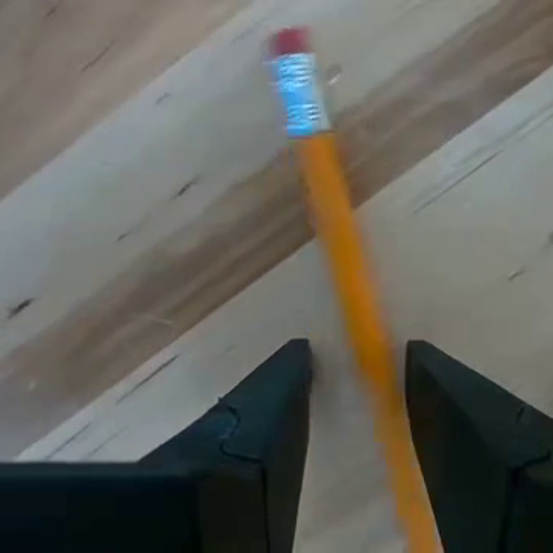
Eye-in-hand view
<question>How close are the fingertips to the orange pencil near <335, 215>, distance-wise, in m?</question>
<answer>0.035 m</answer>
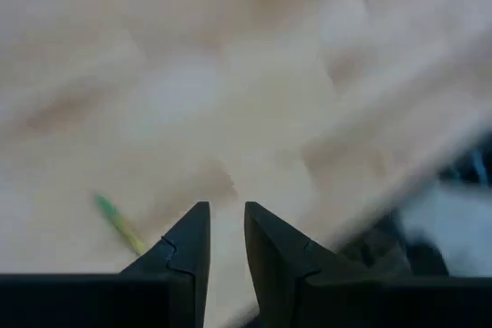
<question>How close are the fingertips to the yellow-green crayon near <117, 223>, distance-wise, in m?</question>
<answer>0.120 m</answer>
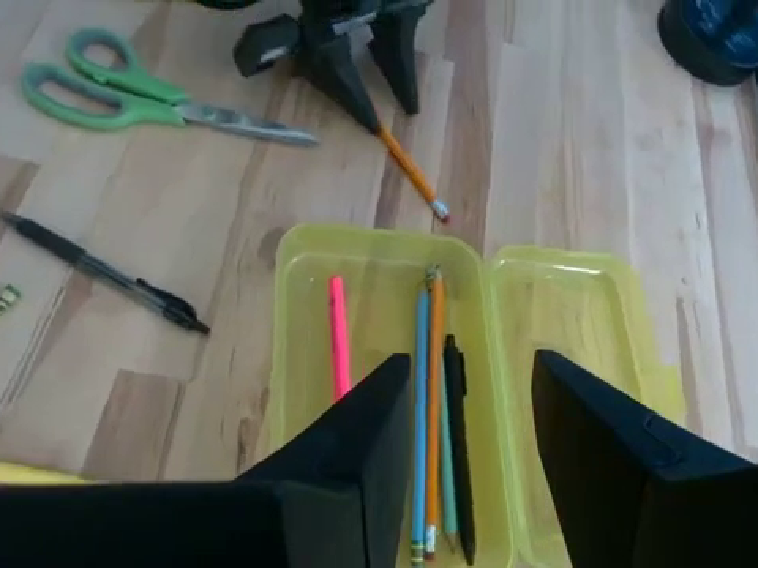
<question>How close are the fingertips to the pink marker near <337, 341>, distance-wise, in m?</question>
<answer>0.228 m</answer>
